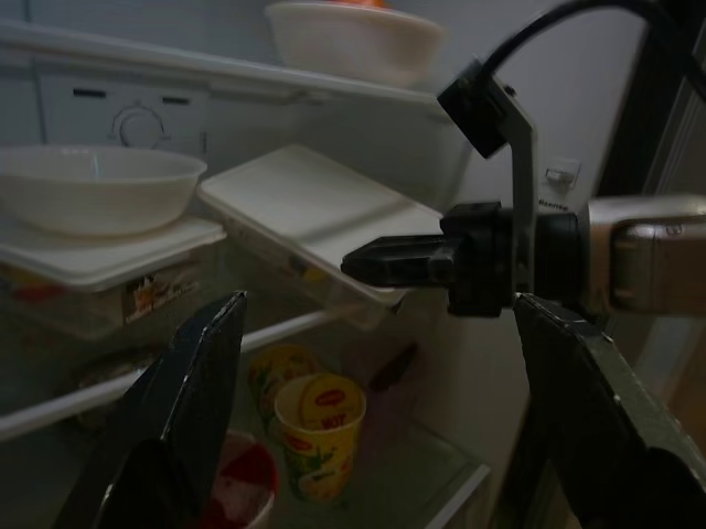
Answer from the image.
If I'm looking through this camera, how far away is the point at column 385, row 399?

I'd say 51.4 cm.

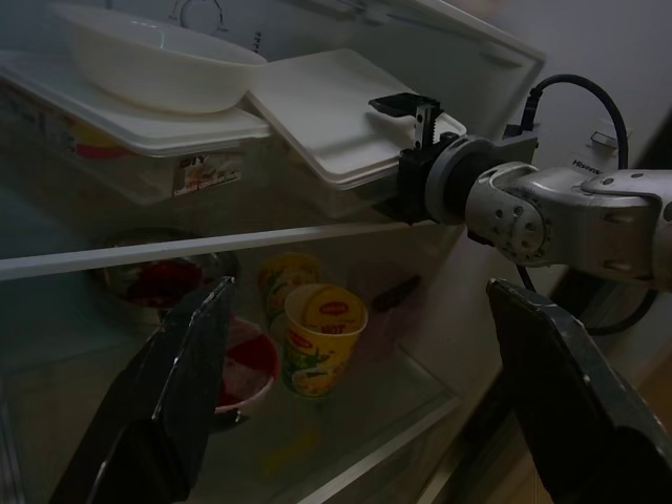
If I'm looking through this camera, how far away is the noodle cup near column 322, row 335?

I'd say 40.5 cm.

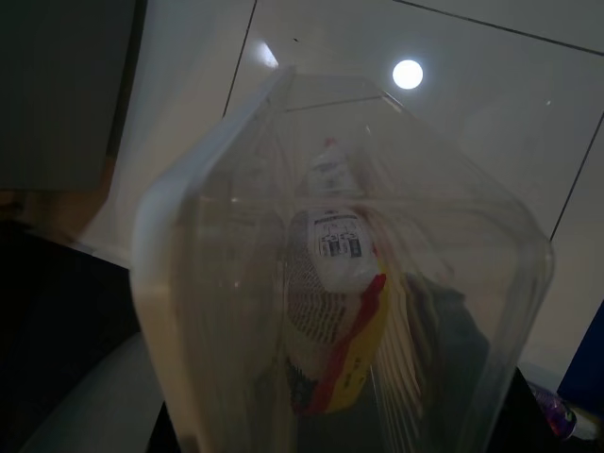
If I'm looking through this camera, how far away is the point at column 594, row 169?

I'd say 54.3 cm.

